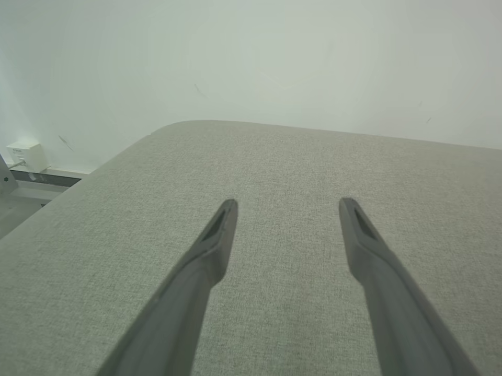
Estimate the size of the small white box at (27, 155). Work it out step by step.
Actual size ≈ 10.7 cm
Endpoints: (21, 141), (36, 172)
Size in pixels = √((36 - 21)² + (172 - 141)²) = 34 px
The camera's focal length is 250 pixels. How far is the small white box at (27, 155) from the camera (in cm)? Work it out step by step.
Depth = focal length × actual size / size in pixels = 250 × 10.7 / 34 = 78.7 cm
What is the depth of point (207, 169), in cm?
32.7
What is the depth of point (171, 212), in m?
0.264
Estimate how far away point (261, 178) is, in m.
0.310
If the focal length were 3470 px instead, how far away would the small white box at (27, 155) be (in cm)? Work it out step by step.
Depth = focal length × actual size / size in pixels = 3470 × 10.7 / 34 = 1092.0 cm
